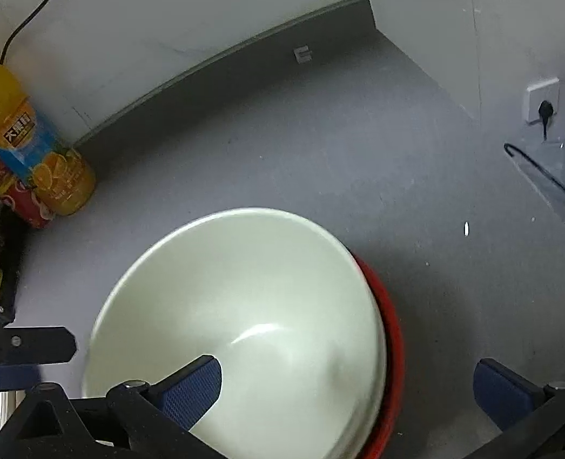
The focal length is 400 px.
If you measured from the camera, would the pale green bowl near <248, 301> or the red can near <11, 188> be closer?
pale green bowl

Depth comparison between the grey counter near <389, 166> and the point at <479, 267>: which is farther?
grey counter near <389, 166>

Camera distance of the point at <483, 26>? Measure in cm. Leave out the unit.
49.9

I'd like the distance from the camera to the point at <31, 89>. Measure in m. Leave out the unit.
0.437

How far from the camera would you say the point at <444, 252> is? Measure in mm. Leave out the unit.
252

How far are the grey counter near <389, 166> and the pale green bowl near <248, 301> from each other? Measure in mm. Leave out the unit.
169

